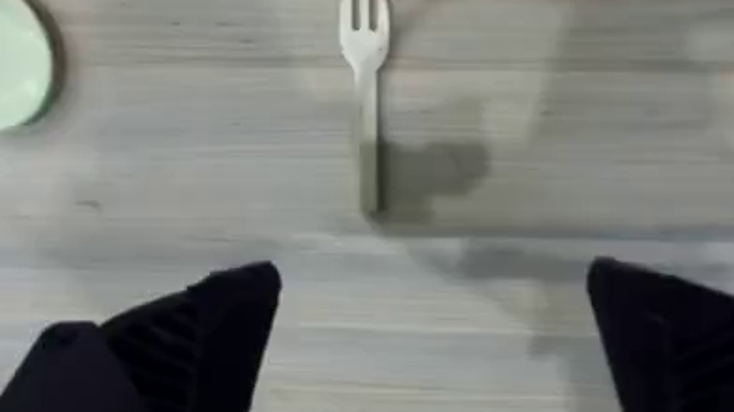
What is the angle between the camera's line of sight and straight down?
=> 17 deg
